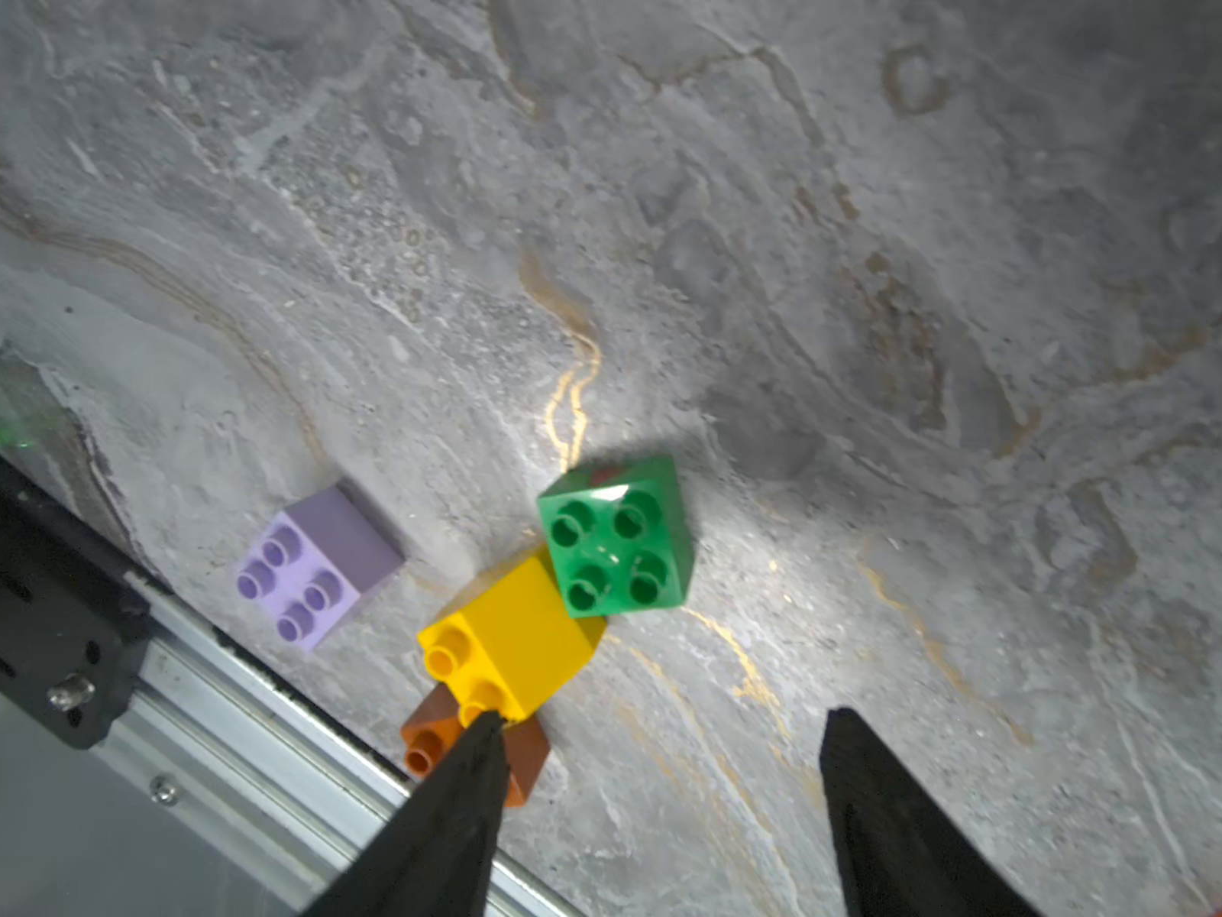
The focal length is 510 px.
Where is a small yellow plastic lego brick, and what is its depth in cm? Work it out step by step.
Location: (506, 647)
Edge pixels: (479, 594), (550, 695)
Apparent span = √((550 - 479)² + (695 - 594)²) = 123 px
True span ≈ 3.2 cm
Distance = focal length · true span / apparent span = 510 · 3.2 / 123 = 13.3 cm
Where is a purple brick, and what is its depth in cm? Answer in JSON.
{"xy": [318, 562], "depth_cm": 14.4}
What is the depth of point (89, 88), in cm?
14.1
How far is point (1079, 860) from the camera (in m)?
0.14
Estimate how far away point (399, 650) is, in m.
0.17
